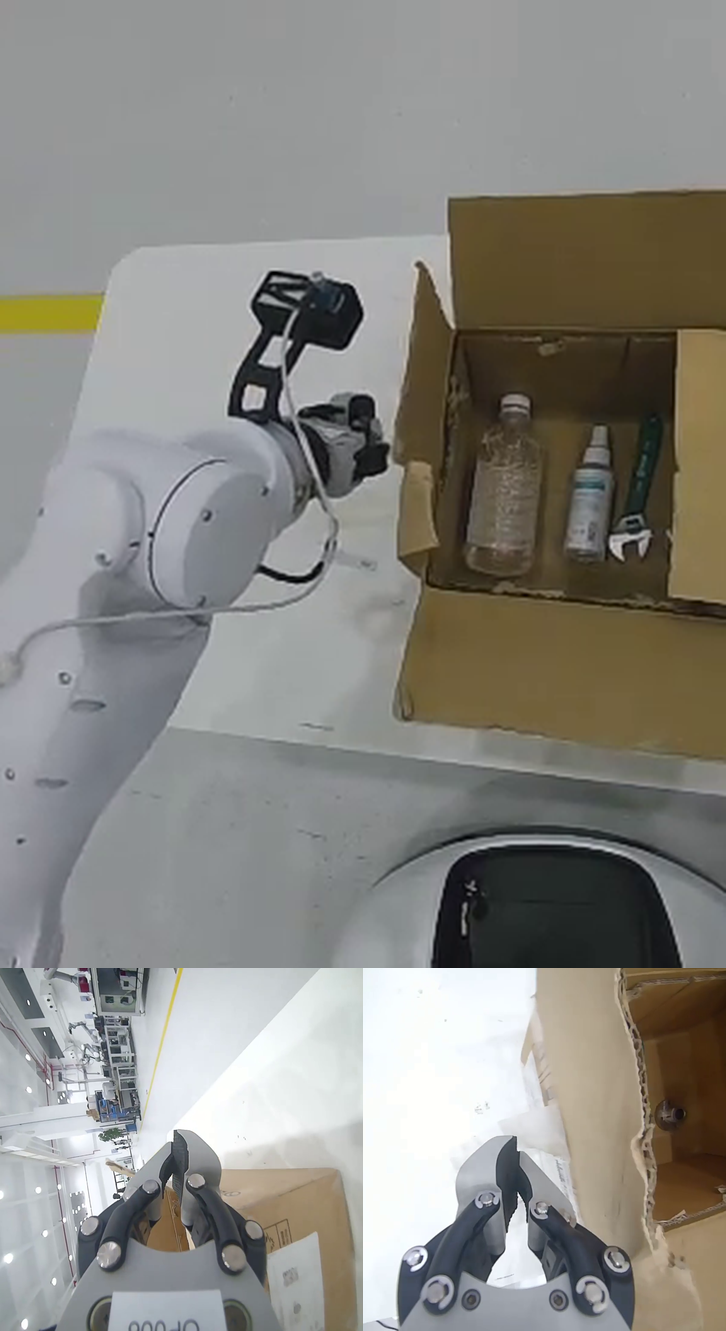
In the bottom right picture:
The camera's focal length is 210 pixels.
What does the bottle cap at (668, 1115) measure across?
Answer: About 4.8 cm
